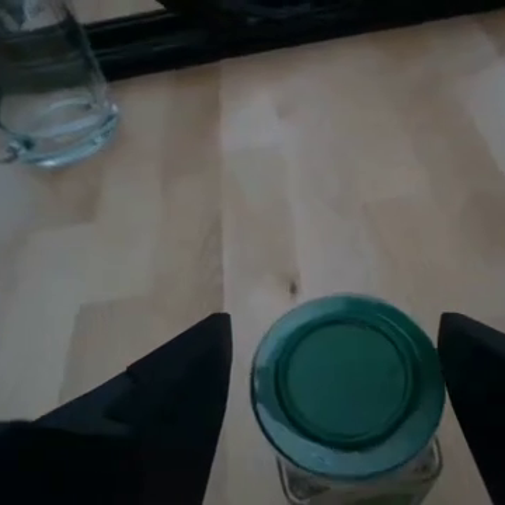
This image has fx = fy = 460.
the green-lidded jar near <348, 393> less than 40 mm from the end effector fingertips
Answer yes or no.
Yes
